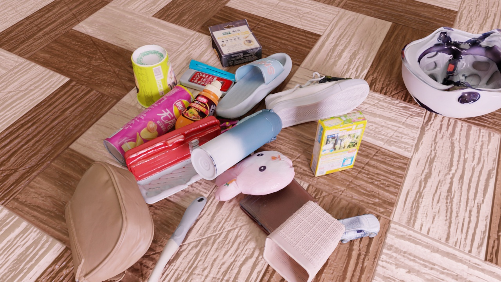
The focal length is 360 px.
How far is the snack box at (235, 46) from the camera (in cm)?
98.7
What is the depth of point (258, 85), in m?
0.818
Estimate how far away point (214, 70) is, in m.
0.926
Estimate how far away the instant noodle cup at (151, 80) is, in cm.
84.7
